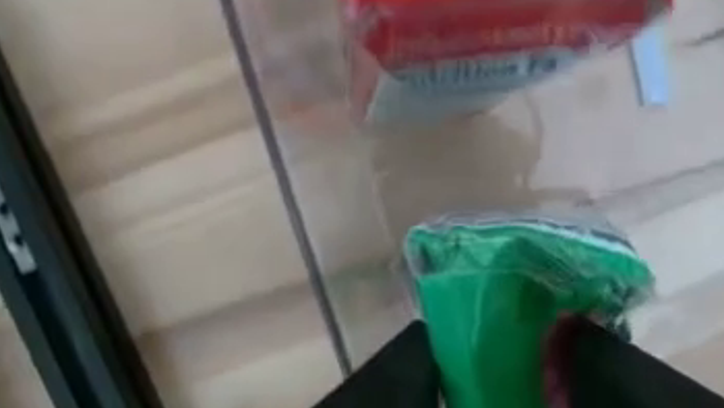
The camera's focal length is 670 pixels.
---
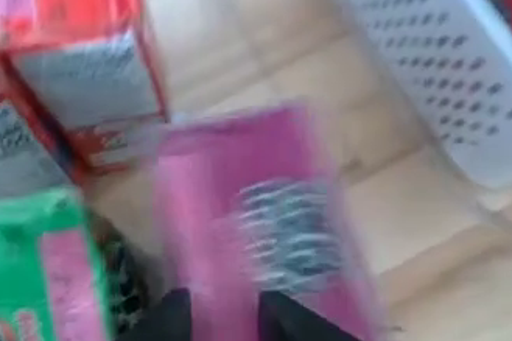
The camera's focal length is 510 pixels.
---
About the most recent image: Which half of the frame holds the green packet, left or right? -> left
